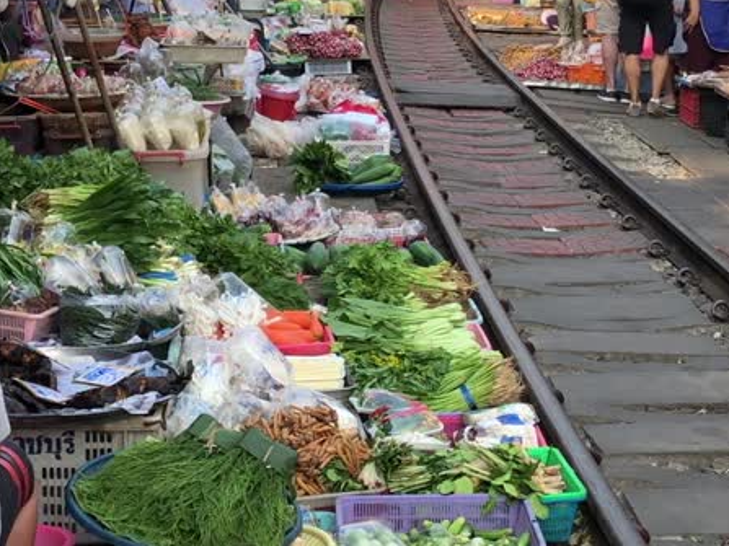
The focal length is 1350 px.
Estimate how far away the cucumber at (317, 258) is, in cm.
764.8
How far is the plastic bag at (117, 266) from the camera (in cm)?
609.8
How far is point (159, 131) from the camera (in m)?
8.500
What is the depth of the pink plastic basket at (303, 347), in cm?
594.9
